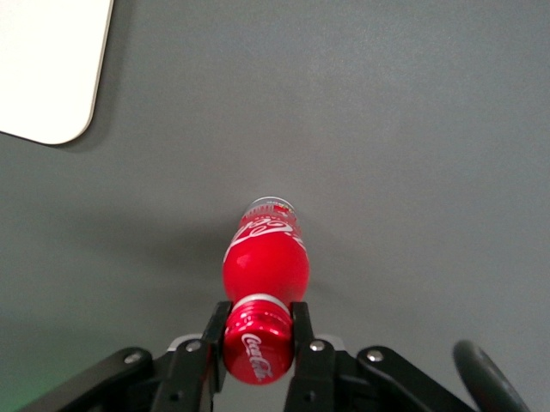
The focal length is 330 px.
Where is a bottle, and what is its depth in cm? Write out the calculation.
Position in the image: (266, 263)
Endpoints: (225, 290), (305, 290)
Size in the image = 305 - 225 = 80 px
True size ≈ 4.0 cm
Distance = focal length * true size / size in the image = 330 * 4.0 / 80 = 16.5 cm
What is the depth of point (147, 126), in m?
0.27
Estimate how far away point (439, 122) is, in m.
0.28
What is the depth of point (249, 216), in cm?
22.6
